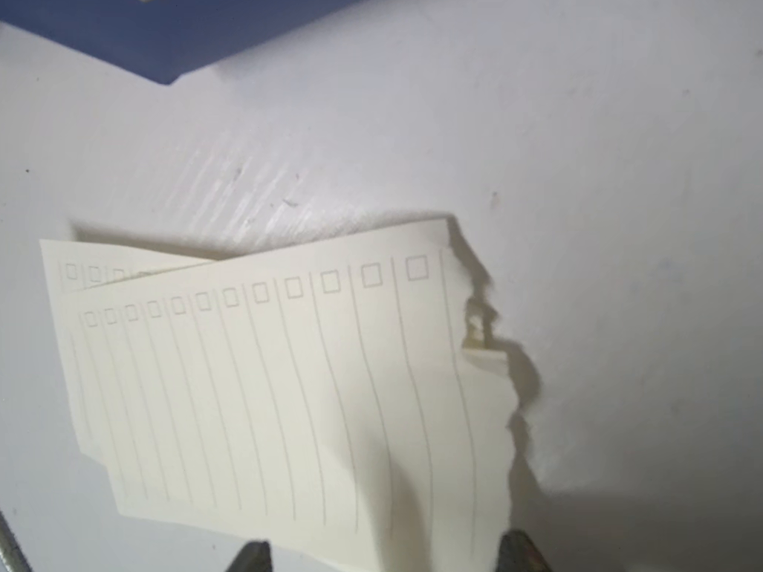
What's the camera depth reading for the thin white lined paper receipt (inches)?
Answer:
4.9 inches
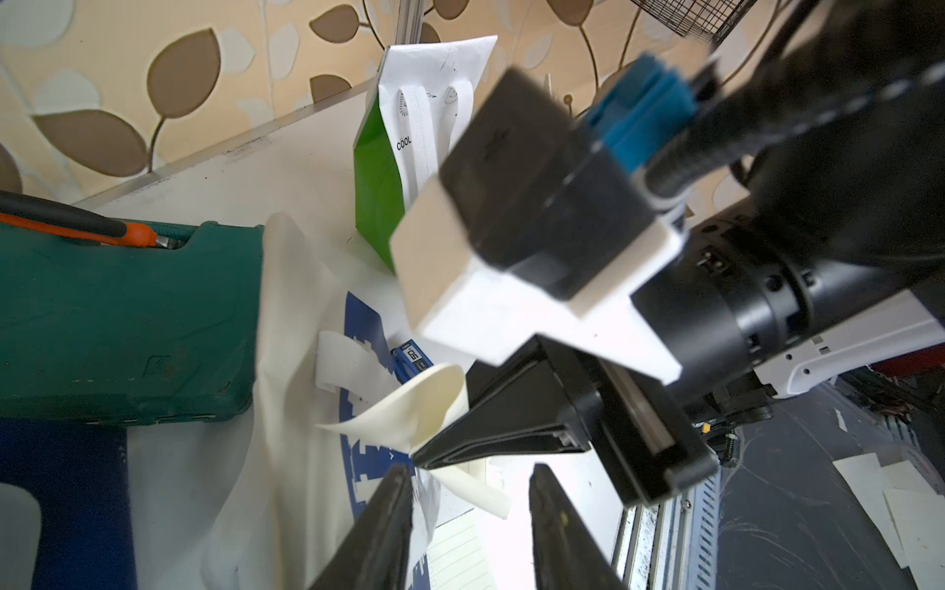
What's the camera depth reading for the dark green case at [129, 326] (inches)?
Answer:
11.2 inches
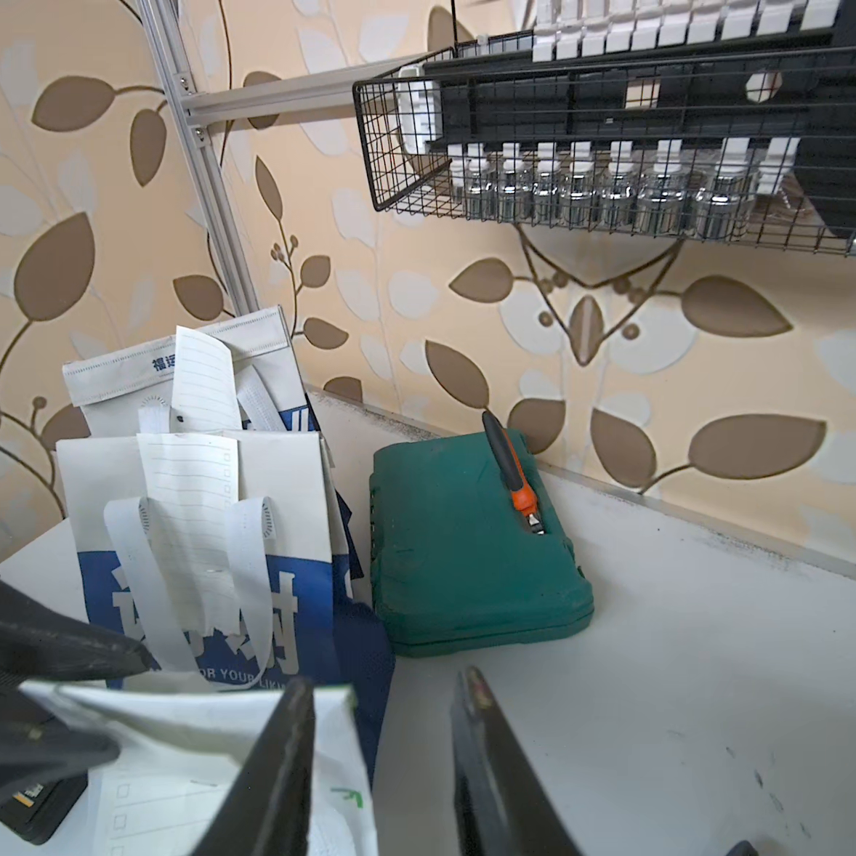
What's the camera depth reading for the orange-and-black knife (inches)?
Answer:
19.7 inches
